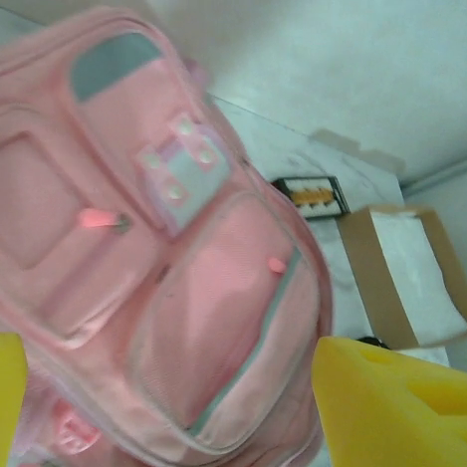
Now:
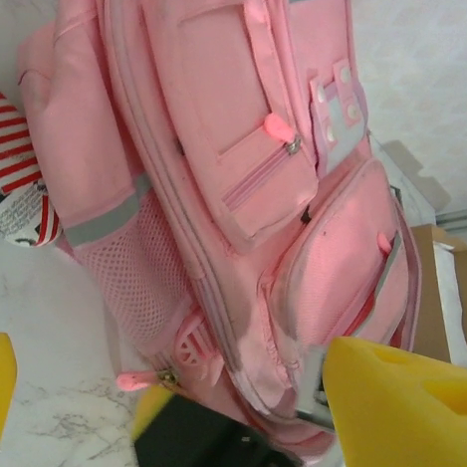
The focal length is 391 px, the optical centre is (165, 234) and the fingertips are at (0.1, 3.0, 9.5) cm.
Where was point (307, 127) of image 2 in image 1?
[140, 199]
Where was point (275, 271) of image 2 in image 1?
[125, 346]
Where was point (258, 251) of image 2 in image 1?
[102, 333]
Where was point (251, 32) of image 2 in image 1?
[47, 147]
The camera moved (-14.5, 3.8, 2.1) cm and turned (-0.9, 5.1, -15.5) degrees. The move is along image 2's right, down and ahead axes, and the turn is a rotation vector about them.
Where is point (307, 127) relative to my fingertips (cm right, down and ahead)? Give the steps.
Same point in image 1: (140, 199)
Lens distortion: small
Corrected for the turn = (140, 199) rotated by (0.9, -5.1, 15.5) degrees = (116, 182)
Shift in x = 116 - 307 = -191 px
Pixels from centre = 116 - 165 = -49 px
Depth = (focal length * move right - pixels from centre * move ahead) / shift = (391 * (-14.5) - (-49) * 2.1) / (-191) = (-5669.5 - (-102.9)) / (-191) = -5566.6 / (-191) = 29.1 cm
Right of the camera = (x - centre x) * depth / focal length = (307 - 165) * 29.1 / 391 = 10.6 cm
Down from the camera = (y - centre y) * depth / focal length = (127 - 234) * 29.1 / 391 = -8.0 cm
Offset = (right, down, depth) - fingertips = (10.6, -8.0, 29.1) - (0.1, 3.0, 9.5) = (10.5, -11.0, 19.6) cm
Would closing now pinch that exact spot? no
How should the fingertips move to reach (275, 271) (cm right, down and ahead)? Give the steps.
Same point in image 1: (125, 346)
Lens distortion: small
Corrected for the turn = (125, 346) rotated by (0.9, -5.1, 15.5) degrees = (62, 322)
Shift in x = 62 - 275 = -213 px
Pixels from centre = 62 - 165 = -103 px
Depth = (focal length * move right - pixels from centre * move ahead) / shift = (391 * (-14.5) - (-103) * 2.1) / (-213) = (-5669.5 - (-216.3)) / (-213) = -5453.2 / (-213) = 25.6 cm
Right of the camera = (x - centre x) * depth / focal length = (275 - 165) * 25.6 / 391 = 7.2 cm
Down from the camera = (y - centre y) * depth / focal length = (271 - 234) * 25.6 / 391 = 2.4 cm
Offset = (right, down, depth) - fingertips = (7.2, 2.4, 25.6) - (0.1, 3.0, 9.5) = (7.1, -0.6, 16.1) cm
Would closing now pinch that exact spot? no
